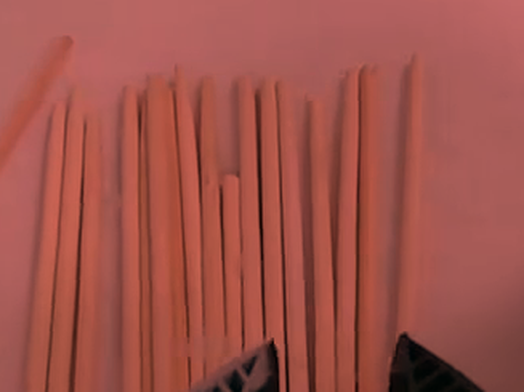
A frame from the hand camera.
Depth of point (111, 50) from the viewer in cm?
Around 23.7 cm
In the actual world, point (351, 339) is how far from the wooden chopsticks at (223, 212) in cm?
Around 5.5 cm
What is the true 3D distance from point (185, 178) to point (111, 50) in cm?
Around 4.9 cm
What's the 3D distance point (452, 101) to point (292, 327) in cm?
Around 8.7 cm
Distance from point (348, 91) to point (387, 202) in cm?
Around 3.8 cm
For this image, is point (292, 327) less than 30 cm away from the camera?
Yes
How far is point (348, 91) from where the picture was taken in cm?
Around 22.9 cm
